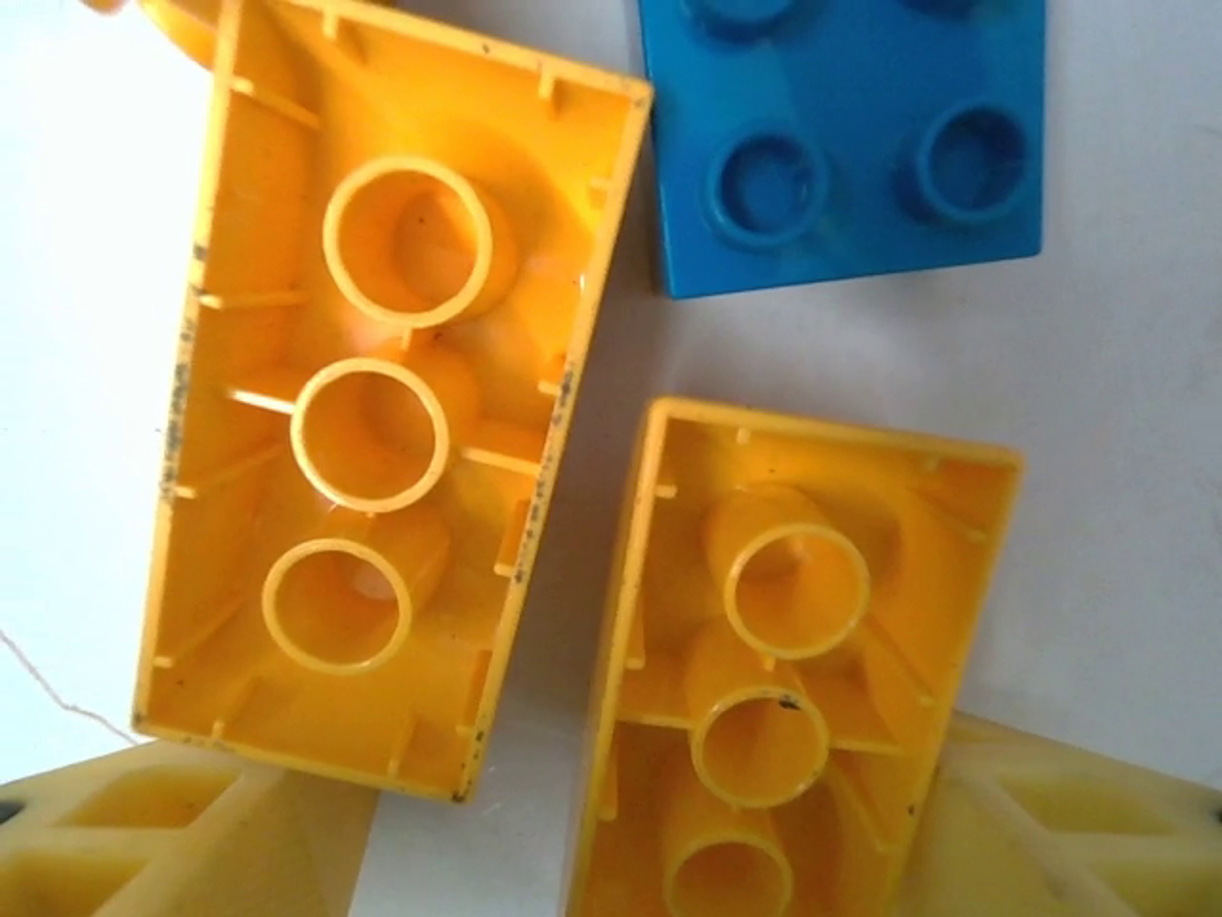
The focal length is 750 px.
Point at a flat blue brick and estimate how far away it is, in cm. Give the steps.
Position in the image: (850, 134)
Edges: (655, 149), (1043, 149)
Apparent size = 1043 − 655 = 388 px
Physical size ≈ 3.1 cm
Distance = focal length × physical size / apparent size = 750 × 3.1 / 388 = 6.0 cm
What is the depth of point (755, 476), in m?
0.07
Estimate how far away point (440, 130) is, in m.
0.07
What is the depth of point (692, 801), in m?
0.07
